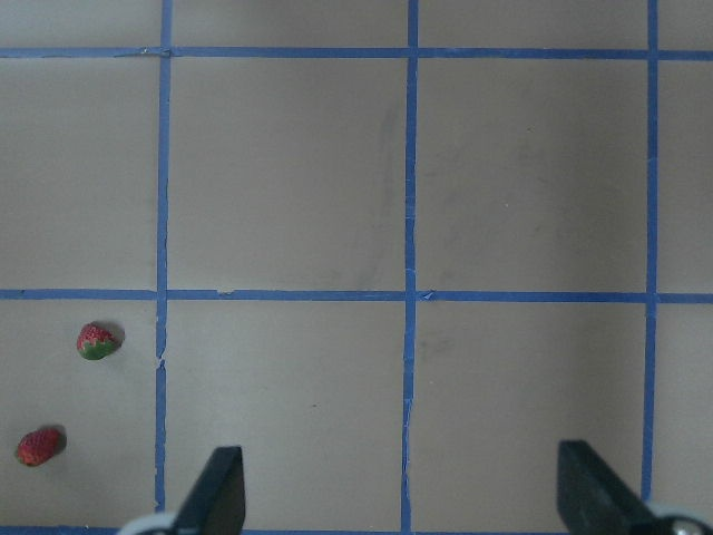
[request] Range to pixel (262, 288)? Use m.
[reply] Around 0.506m.
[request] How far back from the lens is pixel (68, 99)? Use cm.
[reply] Around 50.4cm.
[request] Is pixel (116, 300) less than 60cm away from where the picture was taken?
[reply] Yep.
